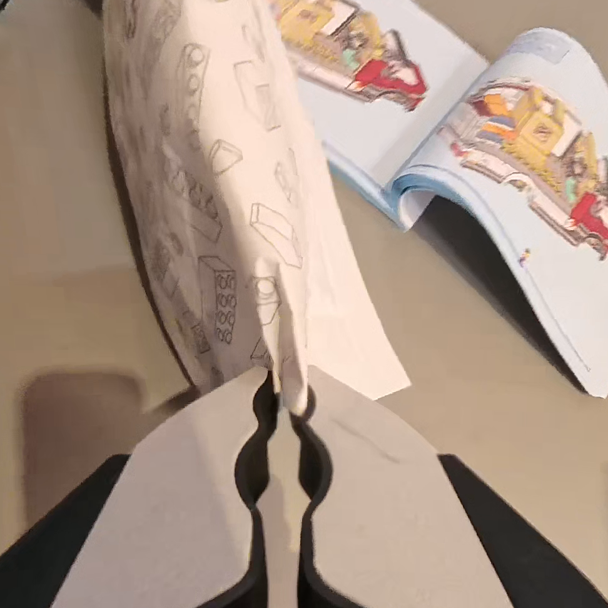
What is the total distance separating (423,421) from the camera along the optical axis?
244mm

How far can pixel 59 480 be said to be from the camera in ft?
0.627

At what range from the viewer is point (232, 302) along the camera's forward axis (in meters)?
0.149

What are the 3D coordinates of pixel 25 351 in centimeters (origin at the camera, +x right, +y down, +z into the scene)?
(-11.8, 2.3, 20.9)

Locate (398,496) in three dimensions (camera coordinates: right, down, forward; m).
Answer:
(0.016, 0.034, 0.081)

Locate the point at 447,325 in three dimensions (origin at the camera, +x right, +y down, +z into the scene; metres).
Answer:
(0.075, 0.015, 0.269)

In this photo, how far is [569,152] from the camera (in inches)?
11.15

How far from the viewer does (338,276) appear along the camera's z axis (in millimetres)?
184

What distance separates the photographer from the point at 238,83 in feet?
0.509

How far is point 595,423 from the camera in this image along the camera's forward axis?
0.269m

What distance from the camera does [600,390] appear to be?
27.4 cm

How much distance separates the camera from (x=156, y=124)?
6.73 inches
